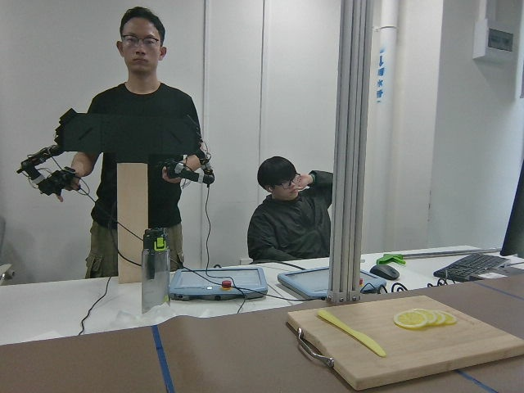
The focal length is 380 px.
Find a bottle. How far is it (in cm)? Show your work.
Location: (155, 254)
Opposite edges: (142, 270), (169, 270)
Apparent size = 169 − 142 = 27 px
Actual size ≈ 6.5 cm
Distance from the camera = focal length × actual size / apparent size = 380 × 6.5 / 27 = 91.5 cm
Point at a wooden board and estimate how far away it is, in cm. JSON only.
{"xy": [434, 350], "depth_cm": 58.4}
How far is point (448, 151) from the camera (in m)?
2.55
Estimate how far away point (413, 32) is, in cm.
262.8
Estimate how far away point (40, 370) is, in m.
0.54
